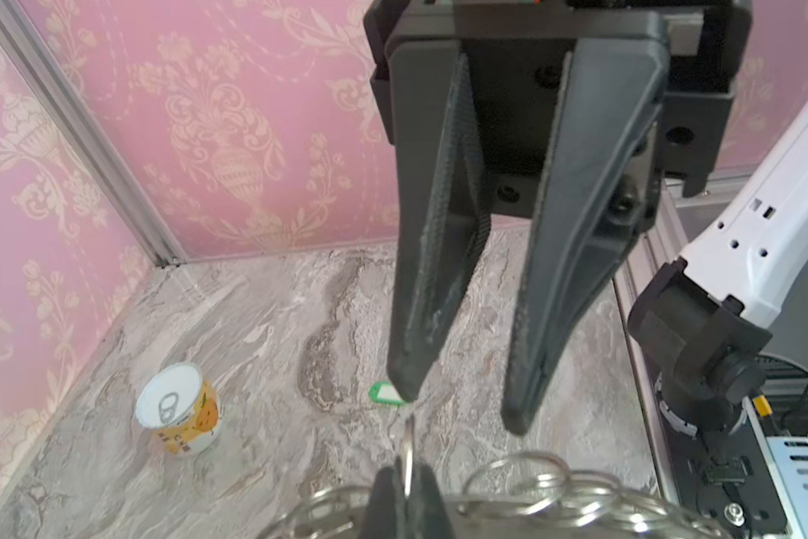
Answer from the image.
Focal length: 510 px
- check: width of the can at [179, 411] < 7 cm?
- no
